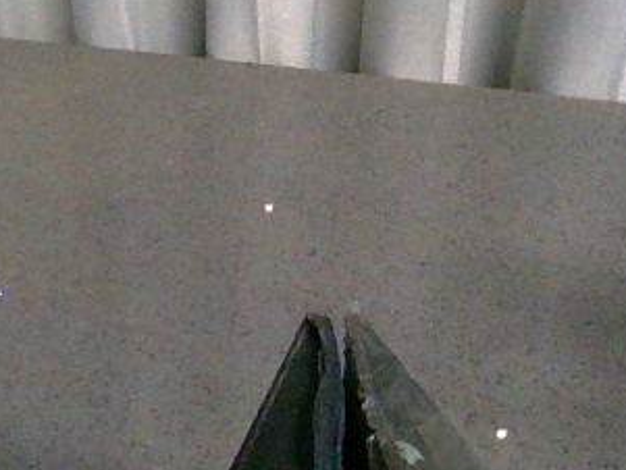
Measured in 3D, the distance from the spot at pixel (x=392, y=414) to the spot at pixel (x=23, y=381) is 36.5 cm.
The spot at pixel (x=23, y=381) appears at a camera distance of 40.9 cm.
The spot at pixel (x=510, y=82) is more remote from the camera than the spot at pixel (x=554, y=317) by 22.6 cm.
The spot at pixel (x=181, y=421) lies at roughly 39.4 cm from the camera.
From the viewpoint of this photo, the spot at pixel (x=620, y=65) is 64.5 cm away.
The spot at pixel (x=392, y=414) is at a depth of 8.1 cm.
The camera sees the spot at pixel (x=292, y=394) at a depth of 8.3 cm.
